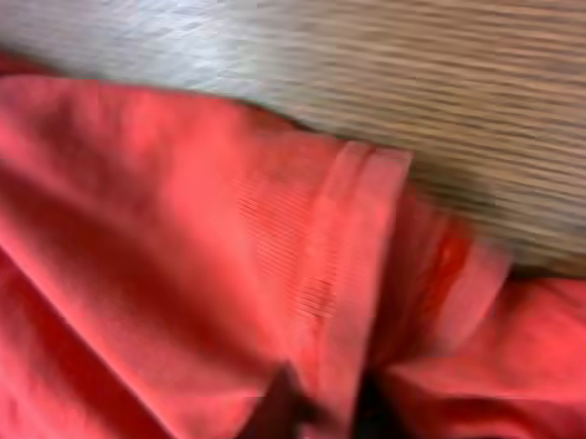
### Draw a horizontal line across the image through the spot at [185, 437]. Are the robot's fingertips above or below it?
In the image, the robot's fingertips are above the spot at [185, 437].

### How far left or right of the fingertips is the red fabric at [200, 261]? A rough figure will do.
Estimate: 4 centimetres to the left.

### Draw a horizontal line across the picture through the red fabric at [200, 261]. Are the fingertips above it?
No.

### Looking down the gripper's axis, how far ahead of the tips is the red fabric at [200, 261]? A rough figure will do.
About 3 centimetres along the axis.

